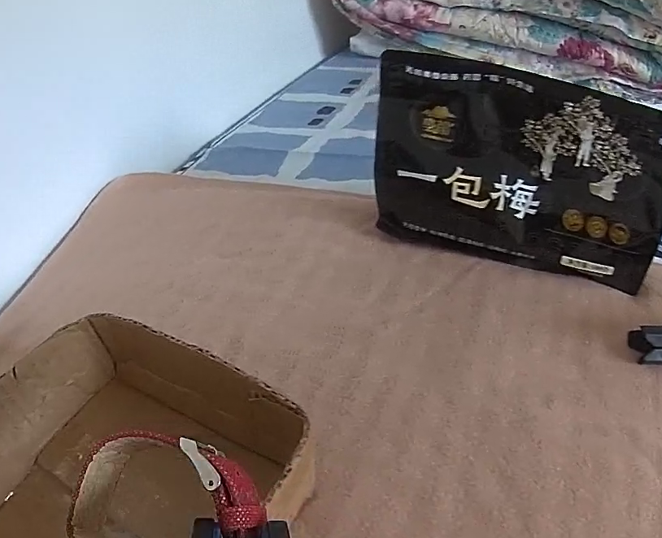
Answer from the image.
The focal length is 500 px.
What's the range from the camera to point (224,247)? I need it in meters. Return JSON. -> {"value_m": 0.422}
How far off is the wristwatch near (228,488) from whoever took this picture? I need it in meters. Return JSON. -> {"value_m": 0.111}
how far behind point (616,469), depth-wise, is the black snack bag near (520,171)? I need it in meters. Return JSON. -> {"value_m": 0.116}
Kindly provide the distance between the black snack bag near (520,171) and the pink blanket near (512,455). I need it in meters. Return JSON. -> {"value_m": 0.211}
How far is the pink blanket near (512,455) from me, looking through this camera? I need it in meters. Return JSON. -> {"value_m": 0.260}
